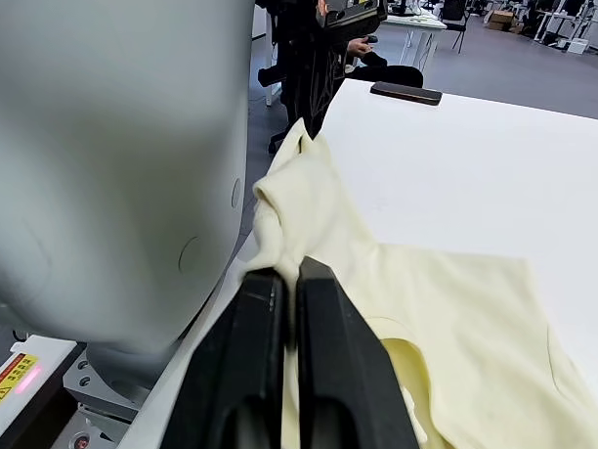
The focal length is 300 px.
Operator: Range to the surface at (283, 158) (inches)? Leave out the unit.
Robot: 4.8
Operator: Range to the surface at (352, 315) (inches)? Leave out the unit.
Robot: 2.6
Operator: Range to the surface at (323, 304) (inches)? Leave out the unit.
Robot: 2.6
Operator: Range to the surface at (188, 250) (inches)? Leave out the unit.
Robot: 6.3
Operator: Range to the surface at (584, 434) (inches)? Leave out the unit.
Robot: 6.7
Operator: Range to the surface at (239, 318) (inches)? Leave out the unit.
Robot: 2.5
